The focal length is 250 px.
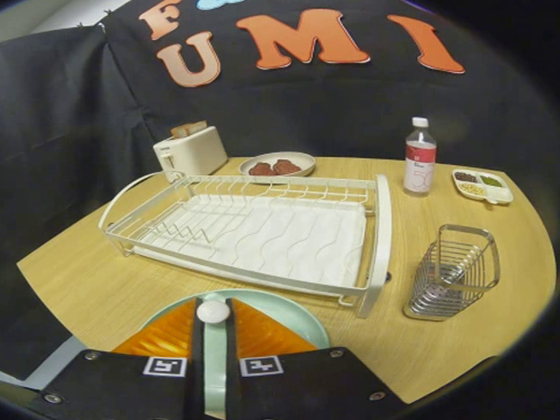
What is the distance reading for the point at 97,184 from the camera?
2.912 ft

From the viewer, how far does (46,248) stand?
437mm

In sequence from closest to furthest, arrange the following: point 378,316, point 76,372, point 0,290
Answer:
point 76,372
point 378,316
point 0,290

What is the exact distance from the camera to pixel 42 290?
0.975ft

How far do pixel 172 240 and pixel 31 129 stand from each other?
2.938 feet

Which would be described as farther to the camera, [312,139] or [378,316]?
[312,139]

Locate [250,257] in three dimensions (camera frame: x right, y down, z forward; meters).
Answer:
(-0.043, 0.082, 0.369)

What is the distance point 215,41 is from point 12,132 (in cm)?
88.9

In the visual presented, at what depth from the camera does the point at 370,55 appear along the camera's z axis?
55.6 cm

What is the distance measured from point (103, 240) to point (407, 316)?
1.946ft

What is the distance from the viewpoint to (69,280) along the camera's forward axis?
0.330 m

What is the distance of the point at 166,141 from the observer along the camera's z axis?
2.054 feet

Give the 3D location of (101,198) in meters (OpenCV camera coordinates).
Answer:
(-0.785, -0.064, 0.914)

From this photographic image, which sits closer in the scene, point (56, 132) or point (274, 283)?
point (274, 283)

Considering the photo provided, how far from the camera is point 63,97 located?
2.167 feet

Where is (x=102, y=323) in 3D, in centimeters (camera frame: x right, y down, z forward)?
(-23.0, 18.4, 24.6)

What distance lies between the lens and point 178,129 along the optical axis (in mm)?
619

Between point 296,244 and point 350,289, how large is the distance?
0.170 meters

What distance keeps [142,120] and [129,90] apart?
0.646 ft

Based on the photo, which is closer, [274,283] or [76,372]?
[76,372]

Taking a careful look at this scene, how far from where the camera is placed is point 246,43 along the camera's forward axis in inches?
25.74

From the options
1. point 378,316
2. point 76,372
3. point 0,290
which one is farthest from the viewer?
point 0,290

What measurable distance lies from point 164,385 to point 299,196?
1.569ft
